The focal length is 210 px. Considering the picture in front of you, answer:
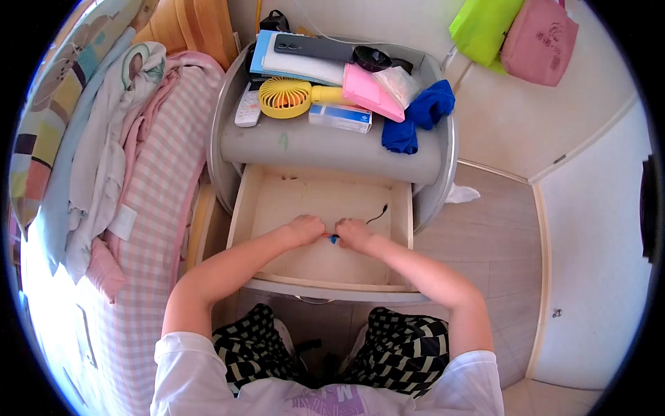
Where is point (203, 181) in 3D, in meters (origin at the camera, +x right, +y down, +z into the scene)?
(-0.324, -0.068, 0.460)

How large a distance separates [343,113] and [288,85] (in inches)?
4.55

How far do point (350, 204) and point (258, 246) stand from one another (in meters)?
0.310

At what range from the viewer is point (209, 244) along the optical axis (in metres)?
0.445

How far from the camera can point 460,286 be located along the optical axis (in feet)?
0.919

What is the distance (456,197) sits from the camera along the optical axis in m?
0.744

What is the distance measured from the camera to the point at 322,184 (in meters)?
0.604

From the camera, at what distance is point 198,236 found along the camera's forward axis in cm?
42.9

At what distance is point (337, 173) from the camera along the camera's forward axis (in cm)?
60.9

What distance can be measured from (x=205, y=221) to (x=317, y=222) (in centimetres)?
27.2

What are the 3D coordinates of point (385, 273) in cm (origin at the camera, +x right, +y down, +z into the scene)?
(13.7, 17.0, 53.7)

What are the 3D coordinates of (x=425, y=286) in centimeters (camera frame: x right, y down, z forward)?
(16.1, 13.5, 33.2)

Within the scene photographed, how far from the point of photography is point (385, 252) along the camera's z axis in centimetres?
40.6

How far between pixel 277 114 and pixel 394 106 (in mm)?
212

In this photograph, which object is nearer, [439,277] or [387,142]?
[439,277]

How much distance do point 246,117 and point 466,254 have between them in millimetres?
919

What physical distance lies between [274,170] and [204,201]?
0.731ft

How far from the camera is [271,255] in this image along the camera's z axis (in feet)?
1.195

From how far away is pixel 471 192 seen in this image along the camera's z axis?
2.366 ft
